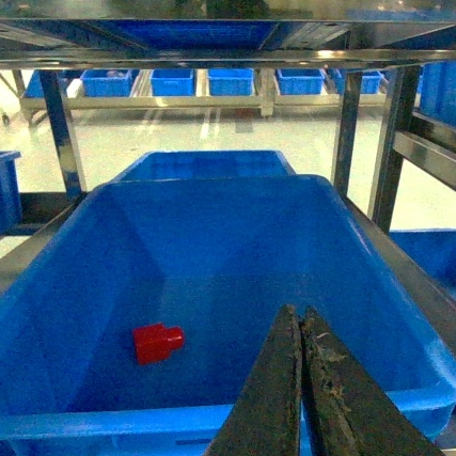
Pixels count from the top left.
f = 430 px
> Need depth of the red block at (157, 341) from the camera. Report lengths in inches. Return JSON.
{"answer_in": 20.0}
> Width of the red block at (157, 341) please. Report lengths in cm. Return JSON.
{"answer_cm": 6.0}
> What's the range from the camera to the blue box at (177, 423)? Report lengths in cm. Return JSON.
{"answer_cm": 22.8}
